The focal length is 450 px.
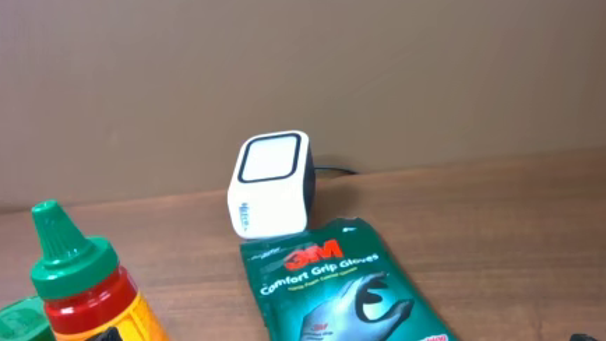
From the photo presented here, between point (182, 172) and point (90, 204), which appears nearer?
point (182, 172)

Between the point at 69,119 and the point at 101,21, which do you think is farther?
the point at 69,119

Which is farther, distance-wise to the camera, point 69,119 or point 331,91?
point 69,119

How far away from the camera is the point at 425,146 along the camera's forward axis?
23.60 inches

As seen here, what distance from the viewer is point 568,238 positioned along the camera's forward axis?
40.1cm

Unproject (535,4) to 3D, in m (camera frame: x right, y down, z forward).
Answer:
(0.264, -0.188, 0.498)

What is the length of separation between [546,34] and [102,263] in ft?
1.684

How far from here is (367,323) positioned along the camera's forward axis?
33.0 centimetres

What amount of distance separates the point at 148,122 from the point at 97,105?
3.11 inches

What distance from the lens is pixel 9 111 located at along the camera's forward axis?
0.721 meters

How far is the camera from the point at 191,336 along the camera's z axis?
15.73 inches

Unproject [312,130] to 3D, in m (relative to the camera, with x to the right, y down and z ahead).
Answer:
(0.014, -0.054, 0.627)

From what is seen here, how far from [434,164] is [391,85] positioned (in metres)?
0.124

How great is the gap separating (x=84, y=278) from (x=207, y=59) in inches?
16.99

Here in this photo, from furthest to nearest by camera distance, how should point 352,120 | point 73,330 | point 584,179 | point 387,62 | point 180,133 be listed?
point 180,133 > point 352,120 > point 387,62 > point 584,179 > point 73,330

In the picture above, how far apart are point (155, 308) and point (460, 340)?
29.1 cm

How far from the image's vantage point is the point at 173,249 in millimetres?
556

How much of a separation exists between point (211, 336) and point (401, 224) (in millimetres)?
228

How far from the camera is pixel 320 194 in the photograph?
0.606 meters

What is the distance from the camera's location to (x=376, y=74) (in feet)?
1.881

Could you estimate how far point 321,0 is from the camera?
55.0cm

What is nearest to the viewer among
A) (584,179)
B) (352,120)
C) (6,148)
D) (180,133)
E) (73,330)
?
(73,330)

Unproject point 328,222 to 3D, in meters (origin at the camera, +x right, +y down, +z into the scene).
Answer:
(0.031, 0.060, 0.519)
